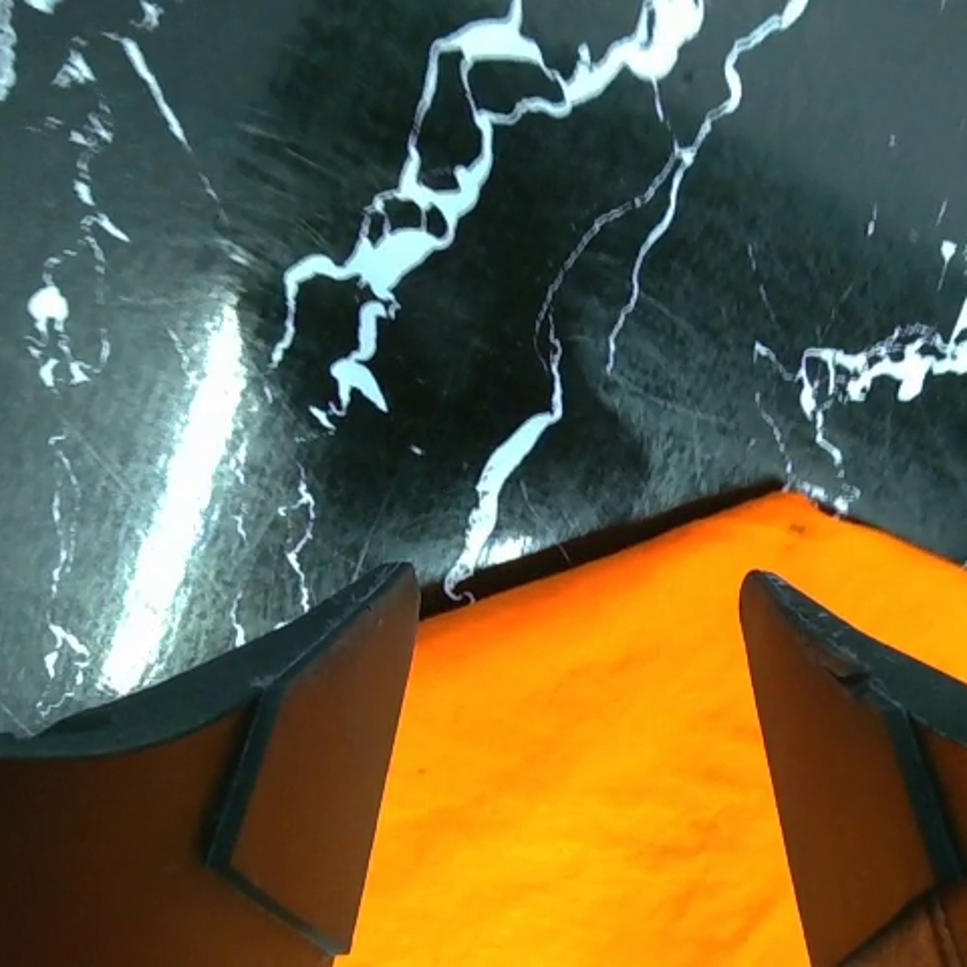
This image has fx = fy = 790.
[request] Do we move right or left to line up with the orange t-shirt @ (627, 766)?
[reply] To reach the orange t-shirt @ (627, 766), the hand has to go right.
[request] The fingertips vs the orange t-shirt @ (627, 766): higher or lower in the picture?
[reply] In the picture, the fingertips appear higher than the orange t-shirt @ (627, 766).
